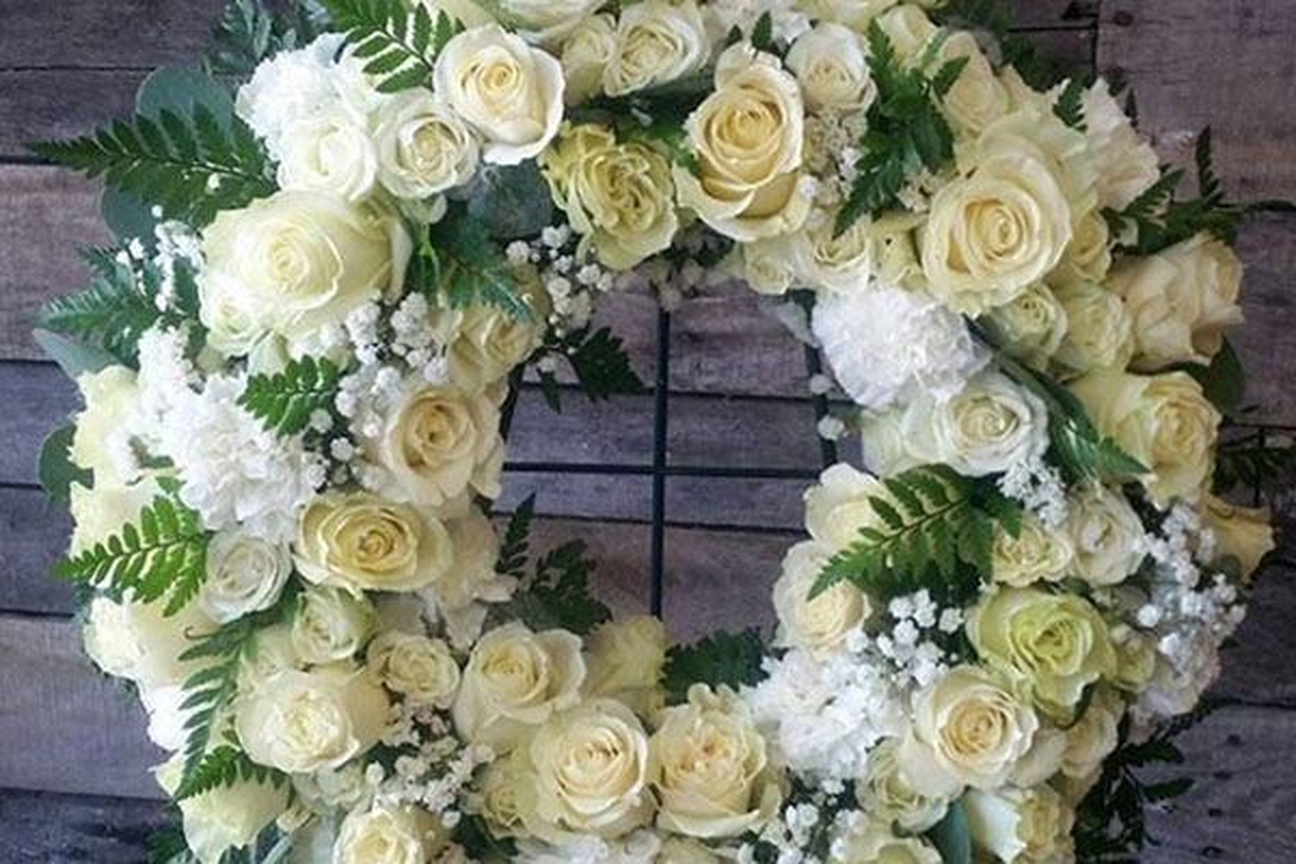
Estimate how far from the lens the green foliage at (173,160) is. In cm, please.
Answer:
The camera is 105.2 centimetres from the green foliage at (173,160).
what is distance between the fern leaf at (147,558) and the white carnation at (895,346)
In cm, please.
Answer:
I get 29.6 centimetres.
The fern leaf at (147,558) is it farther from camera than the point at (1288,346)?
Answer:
no
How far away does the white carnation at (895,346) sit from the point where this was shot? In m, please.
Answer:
About 1.051 metres.
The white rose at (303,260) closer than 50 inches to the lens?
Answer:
yes
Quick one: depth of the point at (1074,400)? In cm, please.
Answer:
Around 106.4 centimetres.
